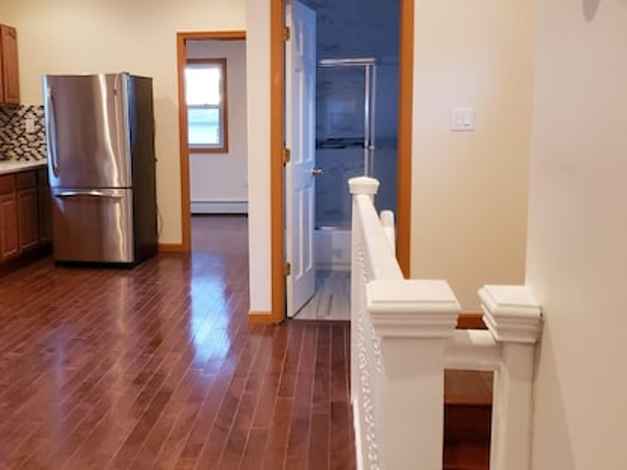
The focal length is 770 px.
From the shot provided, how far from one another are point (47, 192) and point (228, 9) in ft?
7.69

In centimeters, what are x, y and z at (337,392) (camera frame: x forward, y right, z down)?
(357, 11, 72)

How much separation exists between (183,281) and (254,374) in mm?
2283

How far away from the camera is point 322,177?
751 centimetres

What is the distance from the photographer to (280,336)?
446 cm

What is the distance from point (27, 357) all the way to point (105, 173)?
2.63 metres

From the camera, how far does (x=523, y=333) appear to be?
1.26m

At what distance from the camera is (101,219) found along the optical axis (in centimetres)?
641

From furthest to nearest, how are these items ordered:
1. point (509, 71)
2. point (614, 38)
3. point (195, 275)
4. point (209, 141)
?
point (209, 141) → point (195, 275) → point (509, 71) → point (614, 38)

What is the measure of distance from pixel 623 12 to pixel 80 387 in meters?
3.18

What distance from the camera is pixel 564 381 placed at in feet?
3.63

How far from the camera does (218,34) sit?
6.97m

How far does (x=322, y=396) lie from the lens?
3510mm

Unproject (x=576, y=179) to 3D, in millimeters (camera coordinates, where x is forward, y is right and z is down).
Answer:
(1072, 353, -75)

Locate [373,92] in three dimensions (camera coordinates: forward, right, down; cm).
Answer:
(720, 55, -131)

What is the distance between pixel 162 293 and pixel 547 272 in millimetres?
4551

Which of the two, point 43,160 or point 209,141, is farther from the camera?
point 209,141

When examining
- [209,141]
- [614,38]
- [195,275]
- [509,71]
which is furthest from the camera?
[209,141]

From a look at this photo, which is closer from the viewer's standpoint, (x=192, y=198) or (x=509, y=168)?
(x=509, y=168)

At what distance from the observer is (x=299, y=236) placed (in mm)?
4915

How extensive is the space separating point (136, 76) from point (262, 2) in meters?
2.61

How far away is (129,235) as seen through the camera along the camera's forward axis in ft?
21.1
